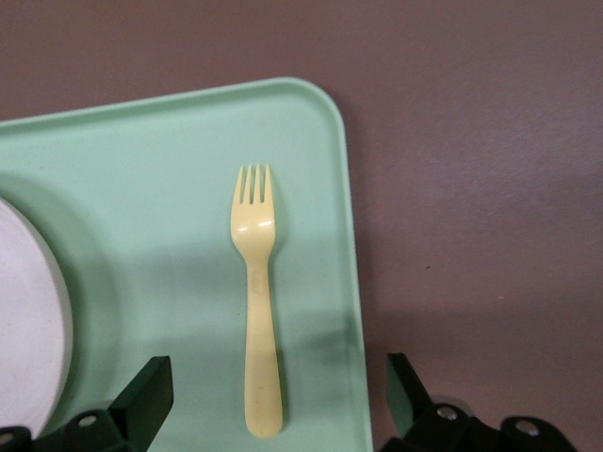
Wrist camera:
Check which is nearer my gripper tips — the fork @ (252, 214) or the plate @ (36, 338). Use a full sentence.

Between the fork @ (252, 214) and the plate @ (36, 338), the end effector is closest to the fork.

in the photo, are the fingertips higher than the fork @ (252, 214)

No.

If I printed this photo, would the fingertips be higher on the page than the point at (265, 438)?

Yes.

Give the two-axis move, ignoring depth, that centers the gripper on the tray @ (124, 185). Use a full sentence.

To face the tray @ (124, 185) head-on, the hand should translate 0.099 m to the left and 0.078 m up.

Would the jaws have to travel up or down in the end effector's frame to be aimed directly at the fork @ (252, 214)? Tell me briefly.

Go up.

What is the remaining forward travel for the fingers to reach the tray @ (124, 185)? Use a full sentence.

The along-axis distance from the fingertips to the tray @ (124, 185) works out to 0.070 m.

